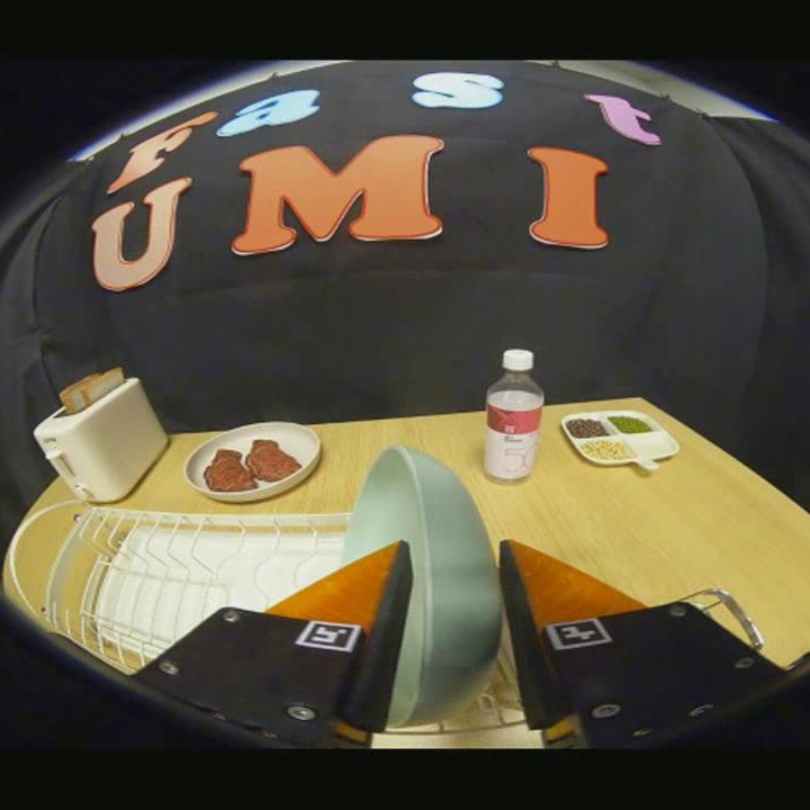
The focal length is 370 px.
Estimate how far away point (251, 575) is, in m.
0.27
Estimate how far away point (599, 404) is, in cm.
62.8
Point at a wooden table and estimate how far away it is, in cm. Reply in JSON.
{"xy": [704, 528], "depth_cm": 31.1}
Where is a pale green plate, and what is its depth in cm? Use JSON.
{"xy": [434, 563], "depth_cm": 11.1}
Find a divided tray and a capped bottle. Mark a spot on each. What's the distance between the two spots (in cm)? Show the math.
Divided tray: pixel (620, 437), depth ≈ 48.1 cm
Capped bottle: pixel (513, 417), depth ≈ 36.5 cm
Difference across the image ≈ 18.4 cm
Depth difference = 48.1 − 36.5 = 11.6 cm
Straight-line distance = √(difference across the image² + depth difference²) = √(18.4² + 11.6²) = 21.8 cm
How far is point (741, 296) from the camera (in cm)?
55.1
